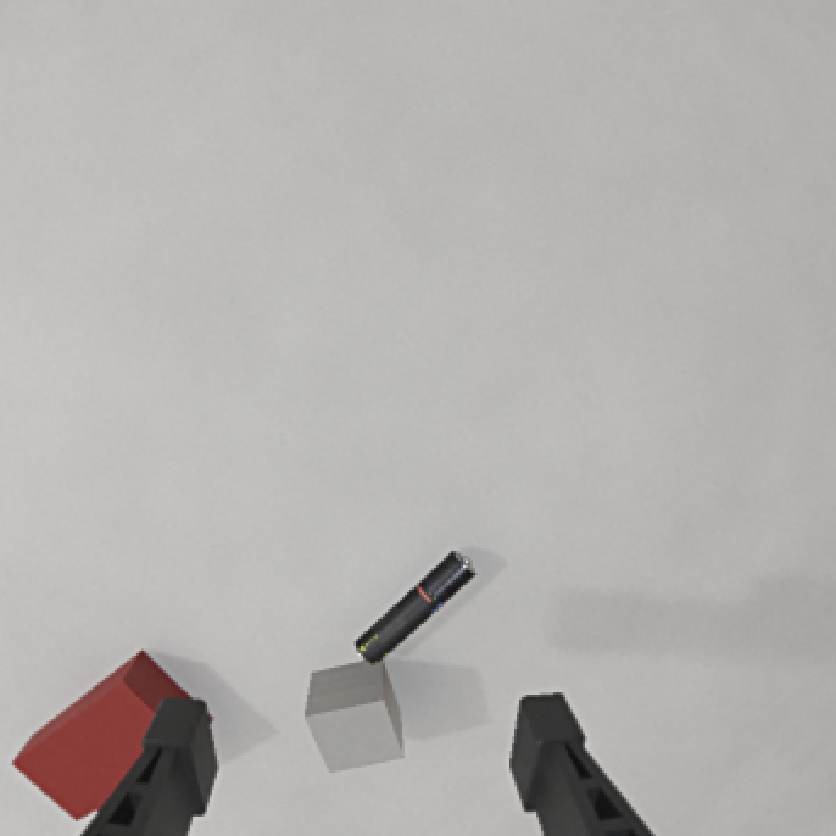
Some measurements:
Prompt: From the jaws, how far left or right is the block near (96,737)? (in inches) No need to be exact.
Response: Left: 4 inches

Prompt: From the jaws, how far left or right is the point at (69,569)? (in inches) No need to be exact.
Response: Left: 4 inches

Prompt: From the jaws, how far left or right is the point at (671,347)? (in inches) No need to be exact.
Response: Right: 4 inches

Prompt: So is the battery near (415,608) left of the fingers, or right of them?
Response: Right

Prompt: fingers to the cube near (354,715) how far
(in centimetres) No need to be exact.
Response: 6 centimetres

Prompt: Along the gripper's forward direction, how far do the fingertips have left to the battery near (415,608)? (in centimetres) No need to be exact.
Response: 6 centimetres

